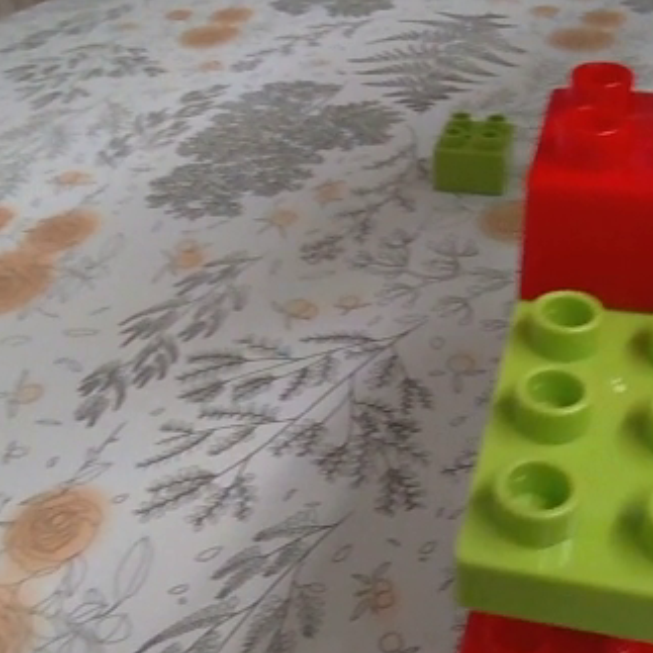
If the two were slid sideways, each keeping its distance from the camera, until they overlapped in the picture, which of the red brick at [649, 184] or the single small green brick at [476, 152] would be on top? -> the red brick
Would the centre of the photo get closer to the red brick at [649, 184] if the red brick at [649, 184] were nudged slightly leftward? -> yes
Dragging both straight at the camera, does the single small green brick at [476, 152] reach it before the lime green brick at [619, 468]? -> no
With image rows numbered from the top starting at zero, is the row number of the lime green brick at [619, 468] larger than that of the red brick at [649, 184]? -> yes
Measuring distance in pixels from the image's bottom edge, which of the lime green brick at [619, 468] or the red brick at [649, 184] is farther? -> the red brick
